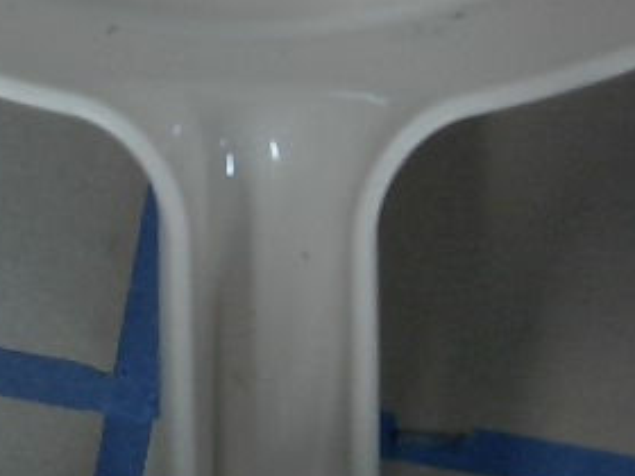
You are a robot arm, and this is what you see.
Operator: Is the spot at x=574, y=227 more distant from the camera than 0.09 m?
Robot: yes
Operator: Is the spot at x=271, y=275 set back farther from the camera than the spot at x=78, y=404?
Robot: no
Operator: At what distance from the camera does the spot at x=171, y=17 appear? (in meters) Just the number.
Robot: 0.197
Operator: is the spot at x=248, y=420 further away than 0.3 m from cam
Robot: no
Operator: Checking: how far is the spot at x=574, y=227 from the spot at x=78, y=404? (in meters) Just the number.
Robot: 0.106
Operator: What's the camera's distance to the spot at x=599, y=381? (in meters) Just the number.
Robot: 0.224
Operator: What distance separates the spot at x=173, y=100 from the camera? (in meters) Just the number.
Robot: 0.158
